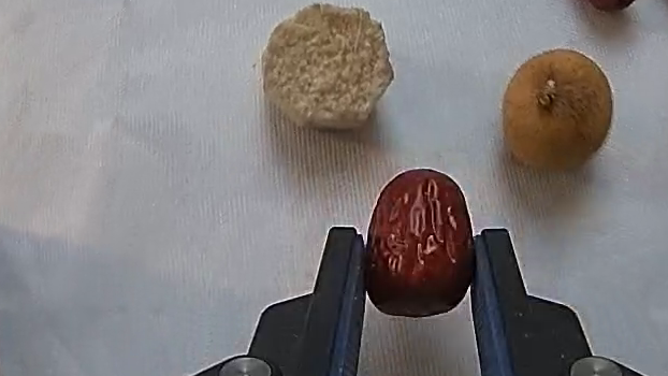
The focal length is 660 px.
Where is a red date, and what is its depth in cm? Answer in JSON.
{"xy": [419, 263], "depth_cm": 11.1}
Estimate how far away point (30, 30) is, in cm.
15.5
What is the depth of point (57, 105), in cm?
14.8
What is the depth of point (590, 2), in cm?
17.9
